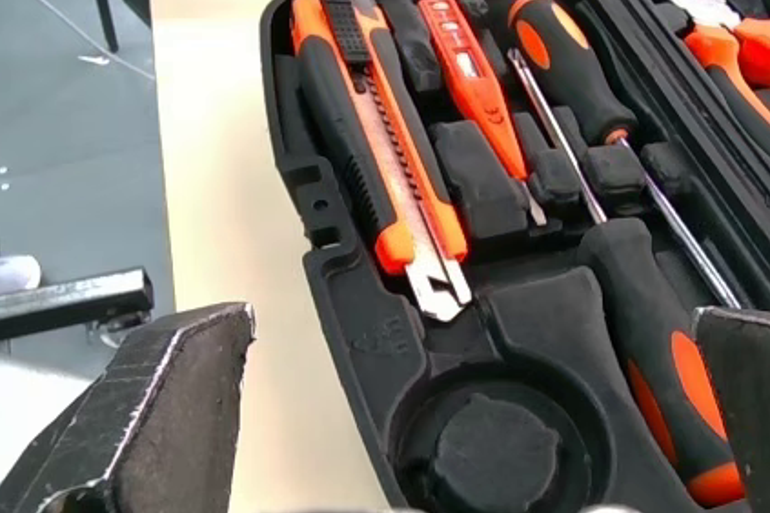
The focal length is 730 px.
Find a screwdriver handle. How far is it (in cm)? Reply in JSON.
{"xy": [563, 59], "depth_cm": 27.6}
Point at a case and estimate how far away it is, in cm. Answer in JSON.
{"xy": [501, 422], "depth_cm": 19.7}
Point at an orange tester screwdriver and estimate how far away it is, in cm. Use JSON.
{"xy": [474, 82], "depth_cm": 26.9}
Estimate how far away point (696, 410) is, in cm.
19.2
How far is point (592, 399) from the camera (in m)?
0.196
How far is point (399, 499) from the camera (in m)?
0.179
